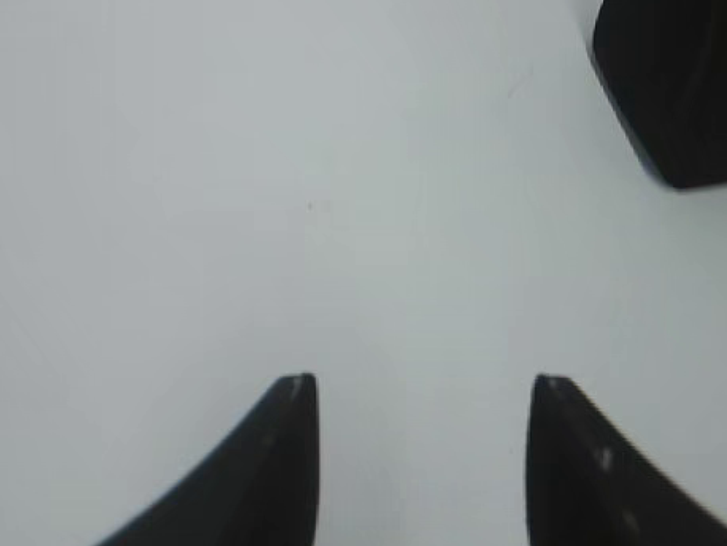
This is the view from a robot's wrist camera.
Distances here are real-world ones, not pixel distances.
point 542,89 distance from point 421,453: 293 millimetres.
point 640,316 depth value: 428 millimetres.
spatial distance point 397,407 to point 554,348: 91 millimetres.
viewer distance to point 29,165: 538 millimetres.
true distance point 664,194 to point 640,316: 97 millimetres.
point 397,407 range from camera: 405 millimetres.
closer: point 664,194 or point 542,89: Point 664,194.
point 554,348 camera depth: 419 millimetres.
